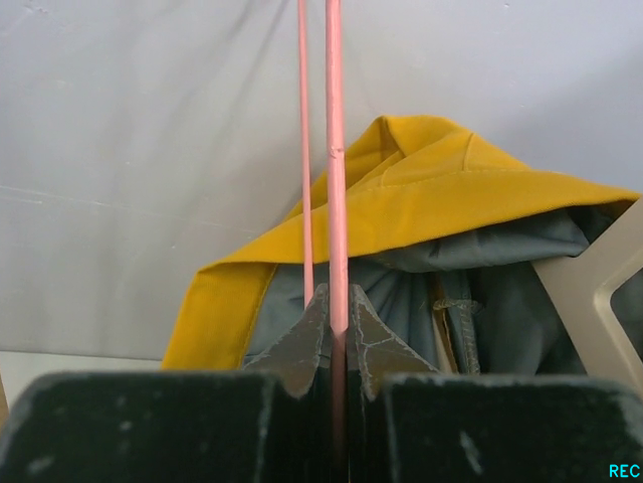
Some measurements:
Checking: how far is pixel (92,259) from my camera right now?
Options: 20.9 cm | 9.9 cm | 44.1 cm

44.1 cm

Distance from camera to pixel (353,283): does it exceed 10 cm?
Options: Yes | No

Yes

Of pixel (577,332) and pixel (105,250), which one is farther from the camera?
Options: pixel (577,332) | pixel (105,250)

pixel (105,250)

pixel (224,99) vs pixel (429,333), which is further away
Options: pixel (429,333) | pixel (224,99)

pixel (224,99)

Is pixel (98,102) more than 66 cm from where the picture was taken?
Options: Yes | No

No

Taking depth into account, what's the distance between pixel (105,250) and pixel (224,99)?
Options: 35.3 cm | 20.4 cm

20.4 cm

